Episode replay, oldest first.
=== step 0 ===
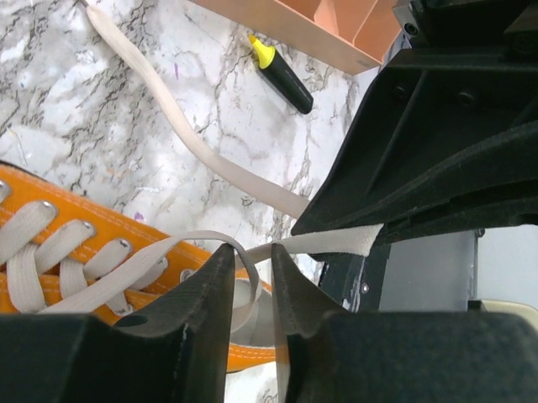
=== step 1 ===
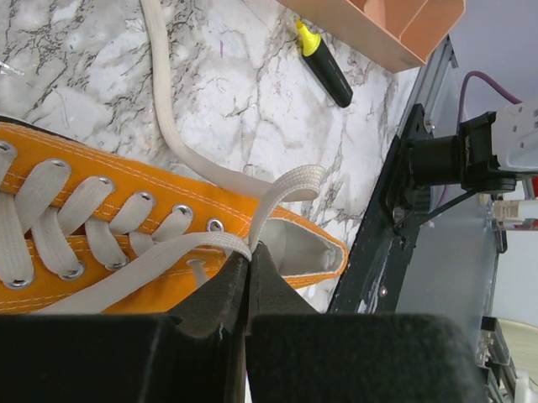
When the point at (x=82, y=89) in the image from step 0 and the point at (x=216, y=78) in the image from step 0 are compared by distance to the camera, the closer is the point at (x=82, y=89) in the image from step 0.
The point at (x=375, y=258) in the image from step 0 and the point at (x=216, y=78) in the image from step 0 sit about 29.9 cm from each other.
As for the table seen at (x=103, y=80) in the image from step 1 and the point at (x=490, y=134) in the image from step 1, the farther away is the point at (x=490, y=134) in the image from step 1.
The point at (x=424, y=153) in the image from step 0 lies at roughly 12.6 cm from the camera.
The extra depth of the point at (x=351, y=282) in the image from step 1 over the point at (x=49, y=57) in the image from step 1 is 19.9 cm.
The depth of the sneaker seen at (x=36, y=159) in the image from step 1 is 13.1 cm.
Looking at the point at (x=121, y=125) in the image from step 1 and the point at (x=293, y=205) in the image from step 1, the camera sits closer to the point at (x=121, y=125) in the image from step 1.
